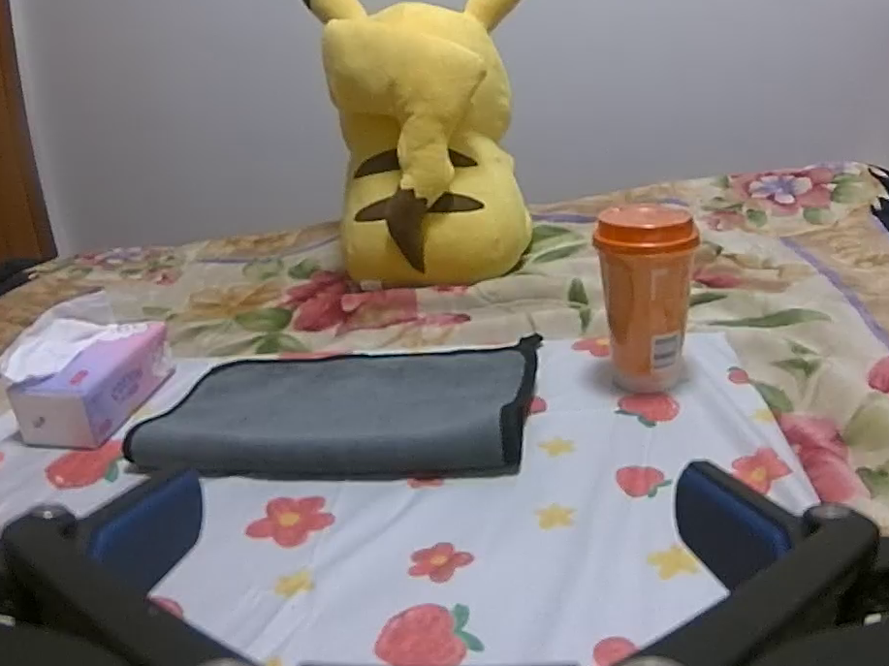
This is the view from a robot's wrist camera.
camera-frame move from the orange cup @ <645, 244> to the yellow plush toy @ <419, 82>: 0.173 m to the left, 0.208 m up and 0.292 m forward
Relative to the orange cup @ <645, 244>, the tissue box @ <79, 406> is, in the camera's directions, 0.444 m to the left, 0.127 m down and 0.031 m forward.
